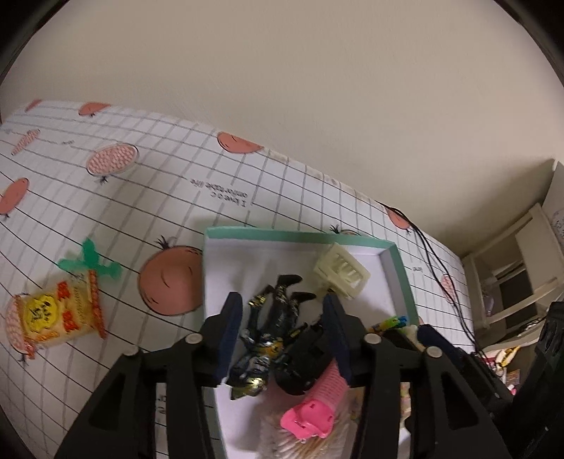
Is the bench at pixel <147, 197> further back in the scene than the spot at <335, 194>?
(a) No
(b) Yes
a
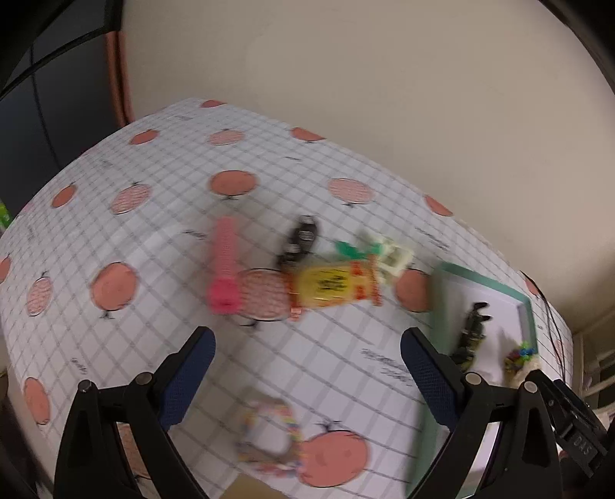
Is the cream plastic clip at pixel <392, 255> further back in the scene than the yellow snack packet at pixel <333, 286>?
(a) No
(b) Yes
b
